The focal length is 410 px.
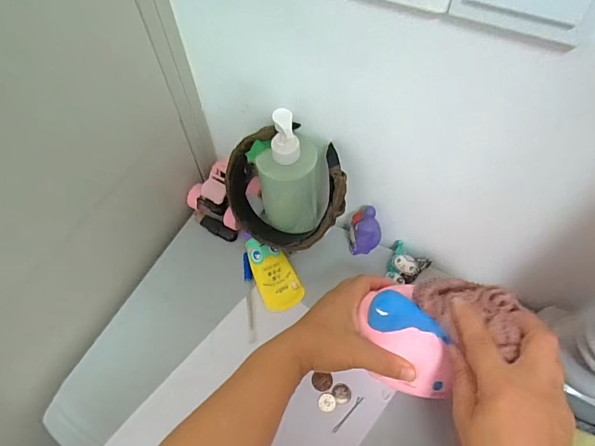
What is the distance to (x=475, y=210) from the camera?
47.5 cm

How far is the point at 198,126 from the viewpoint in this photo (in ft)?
1.706

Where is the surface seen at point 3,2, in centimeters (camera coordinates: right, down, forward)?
(-21.6, -16.3, 29.8)

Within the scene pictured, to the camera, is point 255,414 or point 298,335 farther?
point 298,335

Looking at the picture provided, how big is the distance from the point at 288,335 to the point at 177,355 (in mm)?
208

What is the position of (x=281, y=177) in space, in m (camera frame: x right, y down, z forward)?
(-0.018, -0.050, 0.443)

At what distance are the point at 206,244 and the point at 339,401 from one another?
0.854 feet

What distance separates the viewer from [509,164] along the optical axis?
43.8cm

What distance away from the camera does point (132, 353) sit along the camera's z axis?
50.7cm

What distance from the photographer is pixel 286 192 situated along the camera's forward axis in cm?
46.1

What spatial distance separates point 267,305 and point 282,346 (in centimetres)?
14.4

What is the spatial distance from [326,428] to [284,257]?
20.4cm

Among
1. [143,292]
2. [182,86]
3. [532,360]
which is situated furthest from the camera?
[143,292]

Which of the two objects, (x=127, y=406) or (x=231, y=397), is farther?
(x=127, y=406)

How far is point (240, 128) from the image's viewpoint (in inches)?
22.80

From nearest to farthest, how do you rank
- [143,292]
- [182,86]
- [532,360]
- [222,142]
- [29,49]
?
[532,360] < [29,49] < [182,86] < [143,292] < [222,142]

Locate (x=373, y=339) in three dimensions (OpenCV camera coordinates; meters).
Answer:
(0.073, 0.112, 0.391)

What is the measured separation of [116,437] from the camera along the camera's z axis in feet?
1.464

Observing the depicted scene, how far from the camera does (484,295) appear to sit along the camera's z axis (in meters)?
0.344

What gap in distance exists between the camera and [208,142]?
0.557 meters

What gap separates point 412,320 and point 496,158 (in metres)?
0.215

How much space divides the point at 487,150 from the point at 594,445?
28.8 cm
